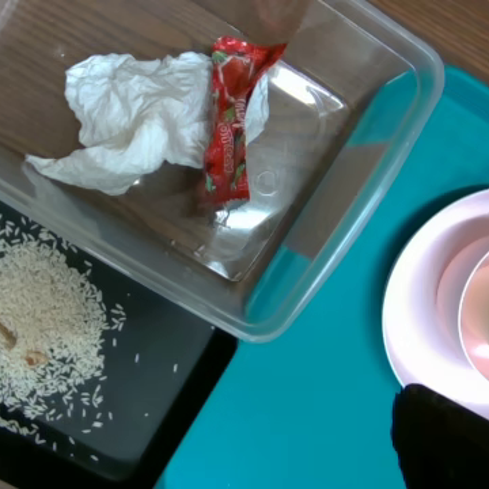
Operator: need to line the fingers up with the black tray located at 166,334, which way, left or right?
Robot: Left
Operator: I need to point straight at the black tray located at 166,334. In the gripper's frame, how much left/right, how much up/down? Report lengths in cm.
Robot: Left 1.5 cm / down 14.0 cm
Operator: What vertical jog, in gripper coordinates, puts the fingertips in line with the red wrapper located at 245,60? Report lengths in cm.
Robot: Up 5.4 cm
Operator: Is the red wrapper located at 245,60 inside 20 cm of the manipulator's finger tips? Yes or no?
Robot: No
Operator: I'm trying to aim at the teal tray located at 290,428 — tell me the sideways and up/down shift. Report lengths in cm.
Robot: Right 8.4 cm / down 21.5 cm
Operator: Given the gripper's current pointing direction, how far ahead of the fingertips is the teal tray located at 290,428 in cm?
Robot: 18.2 cm
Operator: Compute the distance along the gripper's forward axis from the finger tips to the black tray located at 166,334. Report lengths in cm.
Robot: 20.6 cm
